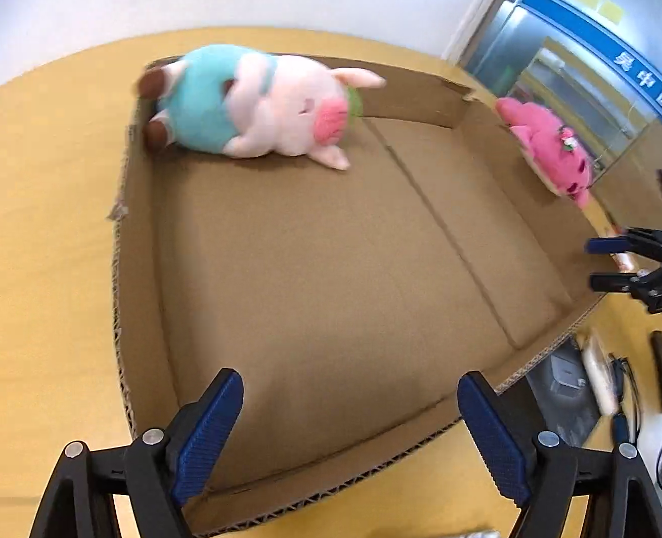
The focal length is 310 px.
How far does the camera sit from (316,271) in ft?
0.789

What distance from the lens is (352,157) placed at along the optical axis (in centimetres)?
33.1

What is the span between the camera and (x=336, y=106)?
253 mm

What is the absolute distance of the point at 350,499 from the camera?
0.536ft

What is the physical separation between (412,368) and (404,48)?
94.3cm

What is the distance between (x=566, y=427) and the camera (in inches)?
7.06

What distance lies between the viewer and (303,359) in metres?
0.203

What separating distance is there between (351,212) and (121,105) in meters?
0.359

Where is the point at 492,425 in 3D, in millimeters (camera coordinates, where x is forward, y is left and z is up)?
(75, -48, -46)

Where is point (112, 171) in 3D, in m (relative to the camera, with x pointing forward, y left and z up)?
(0.251, 0.226, 0.104)

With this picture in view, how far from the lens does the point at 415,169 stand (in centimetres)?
35.2

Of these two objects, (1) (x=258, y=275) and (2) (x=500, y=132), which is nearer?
(1) (x=258, y=275)

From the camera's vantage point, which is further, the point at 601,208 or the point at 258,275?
the point at 601,208

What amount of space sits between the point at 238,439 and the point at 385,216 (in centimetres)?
23.0

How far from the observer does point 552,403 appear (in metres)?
0.188

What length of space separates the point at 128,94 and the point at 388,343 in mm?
477

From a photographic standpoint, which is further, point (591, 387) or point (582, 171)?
point (582, 171)

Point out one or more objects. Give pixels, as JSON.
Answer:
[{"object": "pig plush toy", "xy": [254, 106]}, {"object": "yellow wooden tabletop", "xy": [27, 242]}]
